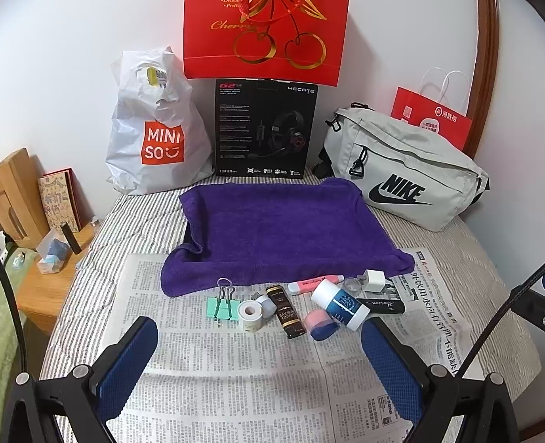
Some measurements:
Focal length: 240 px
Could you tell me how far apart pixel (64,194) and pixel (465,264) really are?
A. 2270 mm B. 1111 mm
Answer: B. 1111 mm
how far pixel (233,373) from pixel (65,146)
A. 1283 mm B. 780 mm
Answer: B. 780 mm
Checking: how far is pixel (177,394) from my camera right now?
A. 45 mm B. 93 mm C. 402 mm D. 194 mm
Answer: D. 194 mm
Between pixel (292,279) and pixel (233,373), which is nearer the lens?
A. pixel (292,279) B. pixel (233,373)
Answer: B. pixel (233,373)
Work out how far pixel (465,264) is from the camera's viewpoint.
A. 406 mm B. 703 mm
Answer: A. 406 mm
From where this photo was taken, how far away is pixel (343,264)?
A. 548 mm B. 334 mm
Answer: B. 334 mm
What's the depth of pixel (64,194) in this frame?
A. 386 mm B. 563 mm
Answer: B. 563 mm
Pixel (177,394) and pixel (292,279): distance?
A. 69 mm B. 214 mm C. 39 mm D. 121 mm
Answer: B. 214 mm
